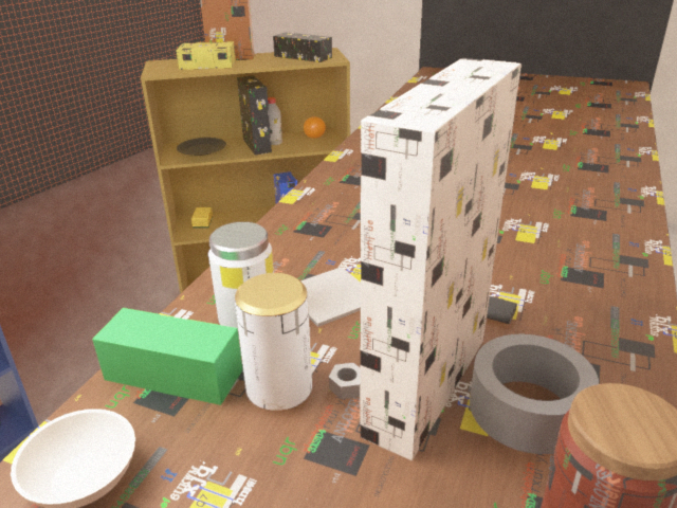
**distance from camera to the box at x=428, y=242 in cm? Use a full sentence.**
The z-distance from the camera to the box at x=428, y=242 is 41.9 cm.

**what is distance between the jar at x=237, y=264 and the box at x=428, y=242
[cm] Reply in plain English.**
Straight-line distance, the jar at x=237, y=264 to the box at x=428, y=242: 27.2 cm.

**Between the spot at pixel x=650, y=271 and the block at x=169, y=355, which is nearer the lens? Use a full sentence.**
Checking the block at x=169, y=355 against the spot at pixel x=650, y=271, the one with less depth is the block at x=169, y=355.

